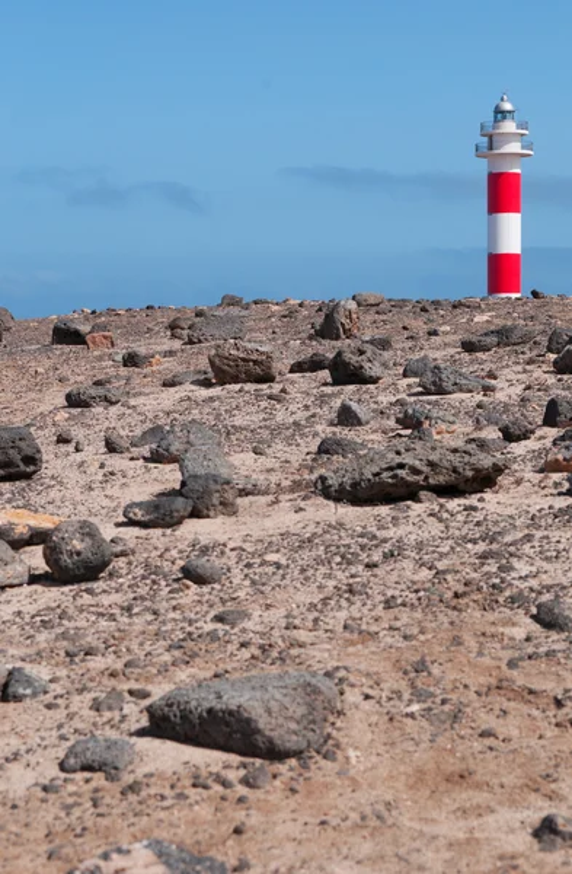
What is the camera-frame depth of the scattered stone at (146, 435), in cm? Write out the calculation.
Opposite edges: (132, 447), (167, 427)
Real size parallel to the image plane ≈ 35.5 cm
Size in the image = √((167 − 132)² + (447 − 427)²) = 40 px
Focal length ≈ 1400 px
Distance = focal length × real size / size in the image = 1400 × 35.5 / 40 = 1242.5 cm
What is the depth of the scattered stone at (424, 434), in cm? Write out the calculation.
Opposite edges: (410, 435), (434, 435)
Real size parallel to the image plane ≈ 19.9 cm
Size in the image = 434 − 410 = 24 px
Distance = focal length × real size / size in the image = 1400 × 19.9 / 24 = 1160.8 cm
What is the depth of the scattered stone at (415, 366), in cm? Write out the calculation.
Opposite edges: (404, 378), (428, 356)
Real size parallel to the image plane ≈ 33.5 cm
Size in the image = √((428 − 404)² + (378 − 356)²) = 33 px
Distance = focal length × real size / size in the image = 1400 × 33.5 / 33 = 1421.2 cm
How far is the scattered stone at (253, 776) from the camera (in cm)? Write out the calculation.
Opposite edges: (239, 779), (271, 779)
Real size parallel to the image plane ≈ 13.1 cm
Size in the image = 271 − 239 = 32 px
Distance = focal length × real size / size in the image = 1400 × 13.1 / 32 = 573.1 cm
